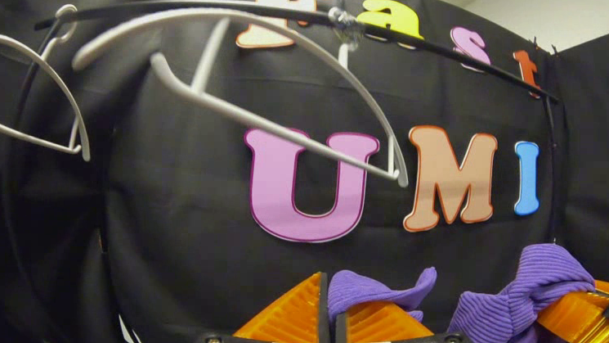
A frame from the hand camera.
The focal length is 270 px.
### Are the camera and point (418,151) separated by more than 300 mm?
Yes

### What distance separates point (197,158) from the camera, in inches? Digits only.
20.3

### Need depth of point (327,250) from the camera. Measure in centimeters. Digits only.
52.8

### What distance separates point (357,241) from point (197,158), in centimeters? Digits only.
39.1

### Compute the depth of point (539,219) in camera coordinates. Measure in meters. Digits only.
0.587

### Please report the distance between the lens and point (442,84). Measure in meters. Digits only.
0.601

